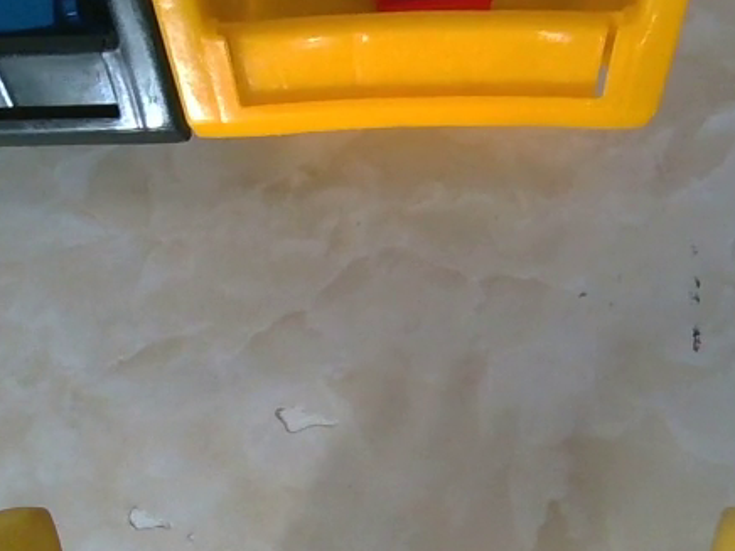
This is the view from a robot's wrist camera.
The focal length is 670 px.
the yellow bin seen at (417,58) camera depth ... 160mm
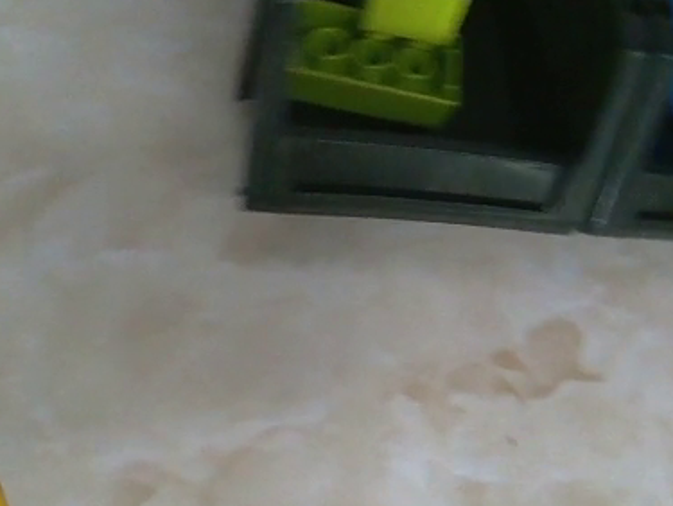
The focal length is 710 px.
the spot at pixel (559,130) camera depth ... 250mm
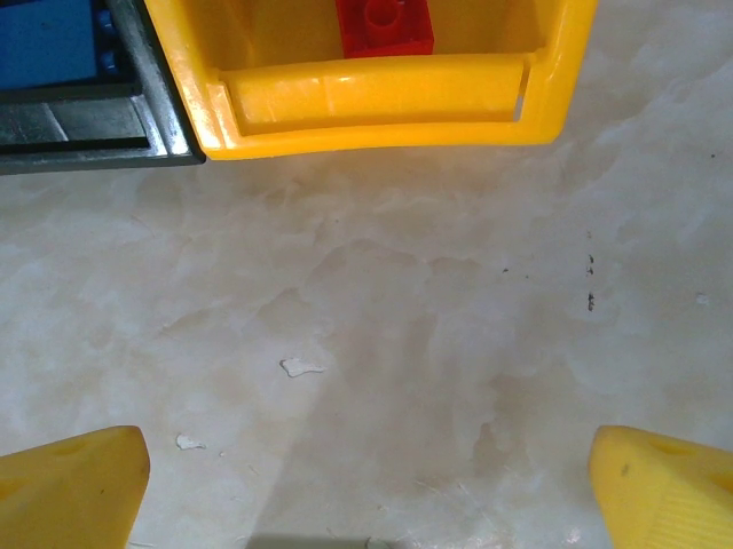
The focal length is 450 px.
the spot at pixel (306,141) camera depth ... 149mm
